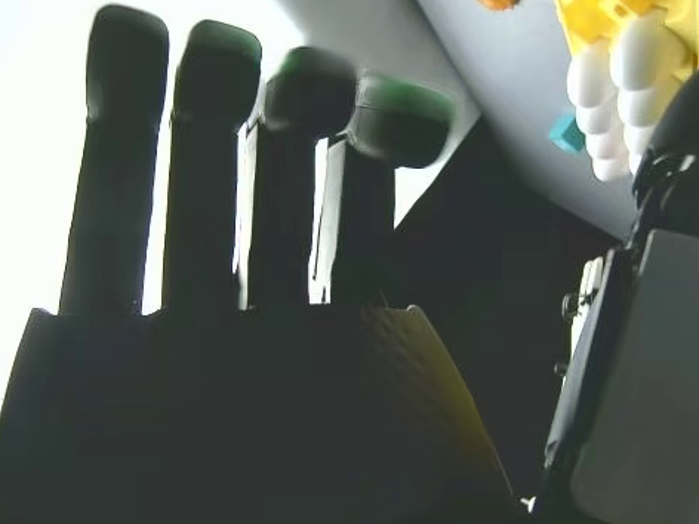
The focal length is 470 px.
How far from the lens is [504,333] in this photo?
0.794 metres

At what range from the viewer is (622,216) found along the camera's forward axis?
2.161ft

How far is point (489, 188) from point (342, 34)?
44.2cm

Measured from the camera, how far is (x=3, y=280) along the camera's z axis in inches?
17.63

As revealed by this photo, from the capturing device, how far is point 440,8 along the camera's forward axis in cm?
49.1

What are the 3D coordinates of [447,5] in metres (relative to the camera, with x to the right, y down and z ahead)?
(0.101, -0.263, 0.475)

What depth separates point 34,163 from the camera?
417mm

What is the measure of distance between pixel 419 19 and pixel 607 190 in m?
0.330

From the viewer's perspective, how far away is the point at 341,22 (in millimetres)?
479

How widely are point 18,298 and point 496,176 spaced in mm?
715

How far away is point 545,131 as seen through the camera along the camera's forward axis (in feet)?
1.917

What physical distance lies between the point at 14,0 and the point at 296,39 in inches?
9.15

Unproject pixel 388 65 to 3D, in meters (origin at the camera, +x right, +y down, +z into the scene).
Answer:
(0.045, -0.224, 0.536)

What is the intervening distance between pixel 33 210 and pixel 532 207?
28.64 inches

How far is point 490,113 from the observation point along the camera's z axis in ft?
2.167

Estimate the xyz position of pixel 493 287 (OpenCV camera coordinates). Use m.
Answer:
(0.253, 0.046, 0.814)

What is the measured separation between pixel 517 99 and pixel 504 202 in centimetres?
30.3

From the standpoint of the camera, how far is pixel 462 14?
0.470 meters
